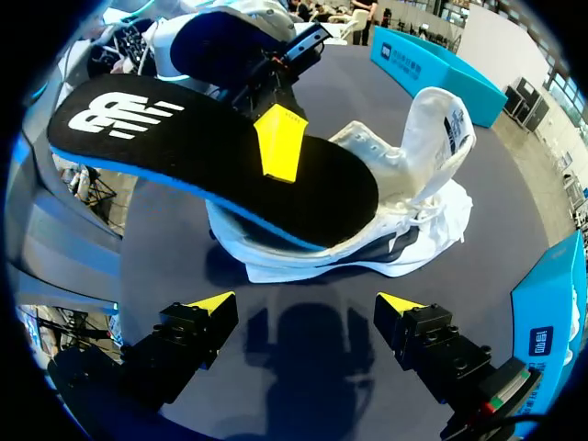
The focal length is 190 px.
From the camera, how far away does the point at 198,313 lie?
68 millimetres

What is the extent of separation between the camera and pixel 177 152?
2.45 inches

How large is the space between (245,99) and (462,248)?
0.309 metres

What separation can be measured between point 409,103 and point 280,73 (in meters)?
0.396

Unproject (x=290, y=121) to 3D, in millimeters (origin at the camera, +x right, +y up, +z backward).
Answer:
(-9, 56, -94)

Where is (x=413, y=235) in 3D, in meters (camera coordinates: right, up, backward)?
(0.098, -0.009, -0.158)

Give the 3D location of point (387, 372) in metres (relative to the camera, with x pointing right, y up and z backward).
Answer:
(0.090, -0.164, -0.156)

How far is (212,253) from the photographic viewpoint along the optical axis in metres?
0.215

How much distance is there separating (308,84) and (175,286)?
0.471m

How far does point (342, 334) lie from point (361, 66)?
2.163 ft

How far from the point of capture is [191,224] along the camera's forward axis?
23.0 centimetres

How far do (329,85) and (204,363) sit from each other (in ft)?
1.618

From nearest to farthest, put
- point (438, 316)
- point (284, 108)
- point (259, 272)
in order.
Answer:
point (438, 316) < point (284, 108) < point (259, 272)

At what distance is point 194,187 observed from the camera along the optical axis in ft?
0.223

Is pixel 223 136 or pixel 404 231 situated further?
pixel 404 231

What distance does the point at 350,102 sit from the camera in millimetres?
328

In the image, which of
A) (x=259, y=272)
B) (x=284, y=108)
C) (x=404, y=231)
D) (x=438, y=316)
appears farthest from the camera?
(x=259, y=272)

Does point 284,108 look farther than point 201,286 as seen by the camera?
No

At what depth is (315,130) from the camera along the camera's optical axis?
0.290 m

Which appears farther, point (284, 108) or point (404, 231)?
point (404, 231)

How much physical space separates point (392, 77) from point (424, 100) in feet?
1.598

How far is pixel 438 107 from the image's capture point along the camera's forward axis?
0.279 feet

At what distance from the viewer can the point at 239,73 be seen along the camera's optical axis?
0.107 meters
